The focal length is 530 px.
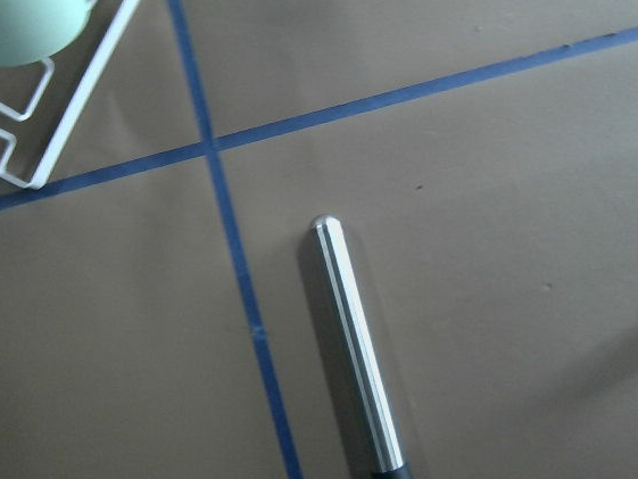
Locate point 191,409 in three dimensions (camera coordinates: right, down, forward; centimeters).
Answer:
(-8.8, 11.7, 36.7)

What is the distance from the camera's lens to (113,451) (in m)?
0.37

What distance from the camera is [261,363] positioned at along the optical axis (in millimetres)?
368

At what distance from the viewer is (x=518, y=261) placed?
1.213 feet

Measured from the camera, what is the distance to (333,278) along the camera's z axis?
35.6cm

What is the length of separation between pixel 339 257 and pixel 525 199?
0.14 meters

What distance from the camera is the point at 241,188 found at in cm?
37.3

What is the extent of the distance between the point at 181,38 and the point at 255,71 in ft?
0.19

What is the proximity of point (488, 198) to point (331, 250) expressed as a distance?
4.65 inches

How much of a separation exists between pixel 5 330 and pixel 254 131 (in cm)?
22.1

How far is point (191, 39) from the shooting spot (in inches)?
14.82

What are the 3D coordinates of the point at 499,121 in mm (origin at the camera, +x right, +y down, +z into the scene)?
(129, -84, 373)

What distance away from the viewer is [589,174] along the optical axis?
0.37 m

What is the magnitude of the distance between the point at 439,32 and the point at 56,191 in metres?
0.29

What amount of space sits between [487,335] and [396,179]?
0.415 ft

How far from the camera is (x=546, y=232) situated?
37.0 cm

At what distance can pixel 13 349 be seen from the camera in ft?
1.21

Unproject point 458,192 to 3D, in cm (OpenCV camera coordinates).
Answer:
(9.9, -3.3, 37.2)
